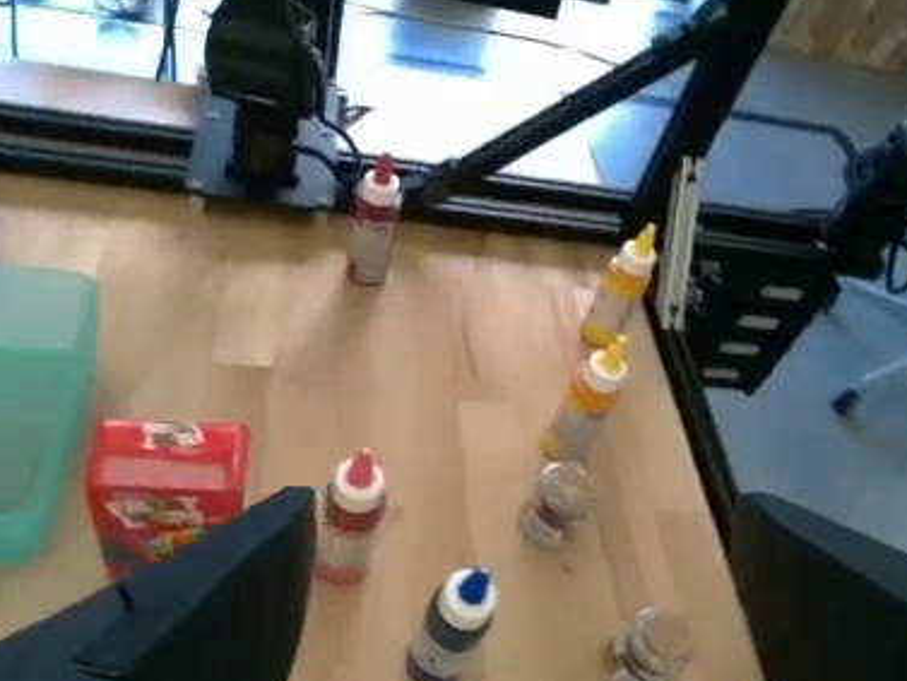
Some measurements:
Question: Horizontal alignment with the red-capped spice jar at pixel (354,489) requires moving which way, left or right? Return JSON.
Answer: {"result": "left"}

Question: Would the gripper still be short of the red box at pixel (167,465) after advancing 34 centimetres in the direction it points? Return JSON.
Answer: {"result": false}

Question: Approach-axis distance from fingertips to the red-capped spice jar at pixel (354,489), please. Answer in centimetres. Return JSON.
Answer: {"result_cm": 27.8}

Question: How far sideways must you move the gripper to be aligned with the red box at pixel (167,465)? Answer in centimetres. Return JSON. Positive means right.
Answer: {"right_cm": -14.6}

